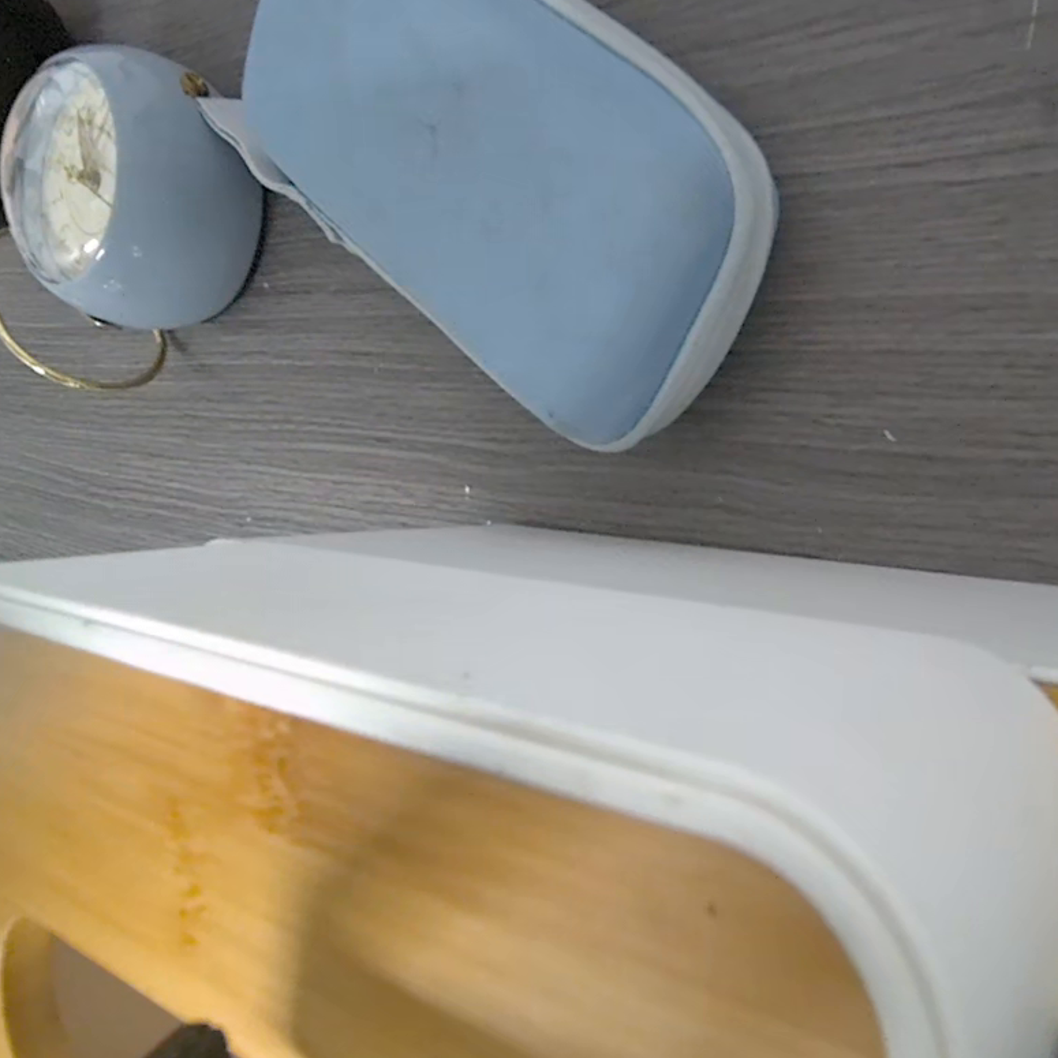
Estimate the camera's range to the blue-grey soft pouch located at (489, 141). Give it in centimeters. Leave out the unit. -> 22.2
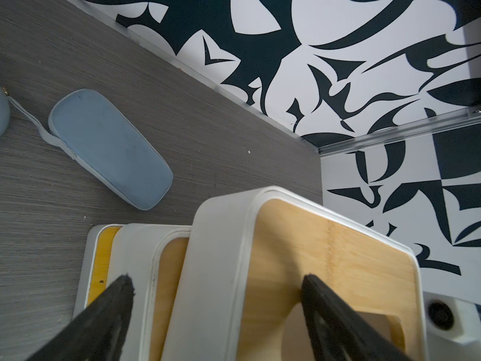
Estimate the camera's range to the blue-grey soft pouch located at (104, 143). Give it in centimeters. Leave out the unit. -> 26.8
